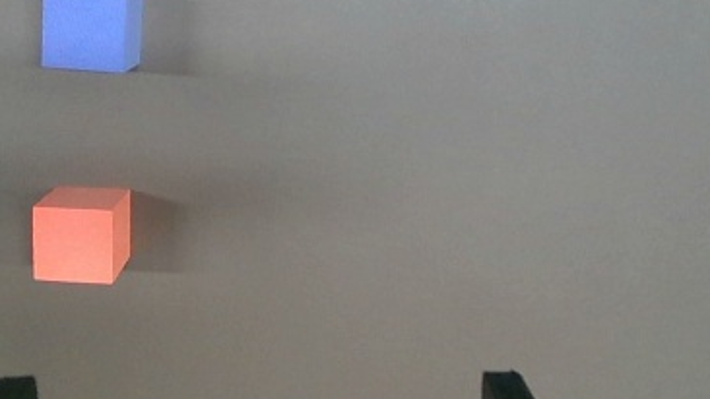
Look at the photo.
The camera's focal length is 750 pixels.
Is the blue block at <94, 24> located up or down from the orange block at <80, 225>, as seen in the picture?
up

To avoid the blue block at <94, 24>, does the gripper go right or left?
right

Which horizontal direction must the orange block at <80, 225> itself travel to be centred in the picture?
right

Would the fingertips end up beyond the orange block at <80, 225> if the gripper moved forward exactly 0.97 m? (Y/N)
Y.

